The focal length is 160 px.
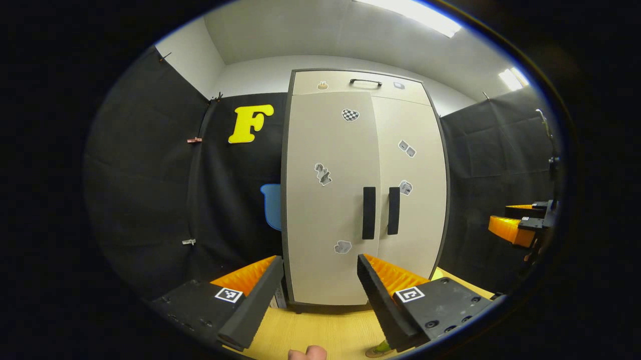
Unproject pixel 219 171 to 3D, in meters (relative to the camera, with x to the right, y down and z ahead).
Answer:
(-0.587, -0.076, 0.797)

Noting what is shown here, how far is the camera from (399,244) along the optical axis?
37.7 centimetres

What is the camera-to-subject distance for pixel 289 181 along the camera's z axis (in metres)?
0.402

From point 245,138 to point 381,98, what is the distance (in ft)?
2.602

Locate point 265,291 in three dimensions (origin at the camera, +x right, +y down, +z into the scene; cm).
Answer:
(-4.0, 9.0, 8.5)

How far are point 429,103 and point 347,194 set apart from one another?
0.503 meters

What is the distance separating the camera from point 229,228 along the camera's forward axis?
30.09 inches

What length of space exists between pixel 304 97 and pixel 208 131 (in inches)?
30.31

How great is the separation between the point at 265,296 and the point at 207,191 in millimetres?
904

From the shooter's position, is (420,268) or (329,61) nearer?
(420,268)

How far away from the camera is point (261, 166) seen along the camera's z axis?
0.877 metres

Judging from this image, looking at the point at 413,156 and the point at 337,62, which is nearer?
the point at 413,156

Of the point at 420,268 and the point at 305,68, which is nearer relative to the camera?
the point at 420,268

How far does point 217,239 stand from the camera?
2.363 ft

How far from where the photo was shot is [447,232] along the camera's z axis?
859 mm

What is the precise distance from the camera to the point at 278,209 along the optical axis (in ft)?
2.804

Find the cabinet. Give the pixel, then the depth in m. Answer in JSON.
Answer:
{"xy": [363, 190], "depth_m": 0.355}

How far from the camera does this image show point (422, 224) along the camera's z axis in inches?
15.10
